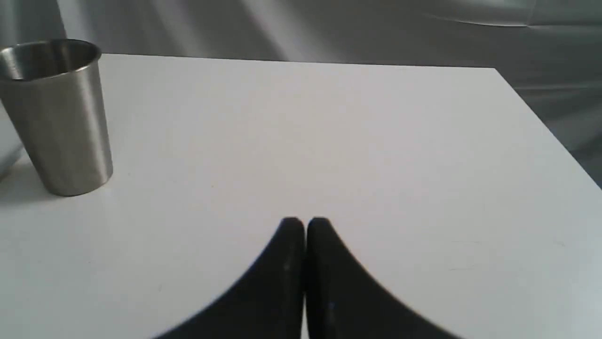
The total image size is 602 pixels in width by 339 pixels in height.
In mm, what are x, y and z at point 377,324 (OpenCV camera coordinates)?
(12, 27, 69)

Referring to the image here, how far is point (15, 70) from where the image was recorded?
0.355 meters

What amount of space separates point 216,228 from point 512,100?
1.641ft

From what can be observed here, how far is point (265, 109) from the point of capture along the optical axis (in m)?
0.554

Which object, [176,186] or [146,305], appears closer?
[146,305]

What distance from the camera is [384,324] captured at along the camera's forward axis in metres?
0.069

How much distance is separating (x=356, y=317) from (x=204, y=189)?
352 millimetres

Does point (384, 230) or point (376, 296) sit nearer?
point (376, 296)

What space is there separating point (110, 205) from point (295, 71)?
1.240ft

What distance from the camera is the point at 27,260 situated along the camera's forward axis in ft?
1.048

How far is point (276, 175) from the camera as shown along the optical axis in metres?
0.434

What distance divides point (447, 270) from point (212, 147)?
0.889 feet

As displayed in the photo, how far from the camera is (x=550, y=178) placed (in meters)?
0.471

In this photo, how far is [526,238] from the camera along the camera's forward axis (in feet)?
1.266

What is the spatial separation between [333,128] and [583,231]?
28.1 centimetres

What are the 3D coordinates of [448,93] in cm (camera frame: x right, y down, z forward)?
(22.1, -9.9, 64.0)

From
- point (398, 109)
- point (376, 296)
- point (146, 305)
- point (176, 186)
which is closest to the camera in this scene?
point (376, 296)

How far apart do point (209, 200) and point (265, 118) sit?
17.1 cm

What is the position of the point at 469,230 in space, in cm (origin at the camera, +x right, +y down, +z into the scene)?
(15.4, 6.6, 38.8)

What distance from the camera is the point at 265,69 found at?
666 mm

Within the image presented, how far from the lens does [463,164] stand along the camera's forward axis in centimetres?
48.0

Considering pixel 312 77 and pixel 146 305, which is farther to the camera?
pixel 312 77

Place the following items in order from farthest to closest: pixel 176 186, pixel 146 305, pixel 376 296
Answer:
pixel 176 186 → pixel 146 305 → pixel 376 296
